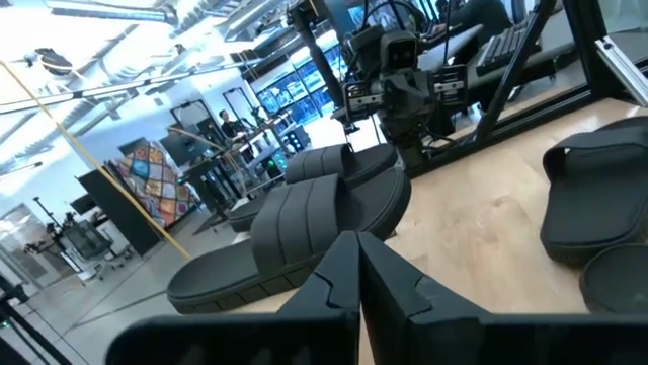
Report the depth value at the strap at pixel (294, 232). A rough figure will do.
0.27 metres

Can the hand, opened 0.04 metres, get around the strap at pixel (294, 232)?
no

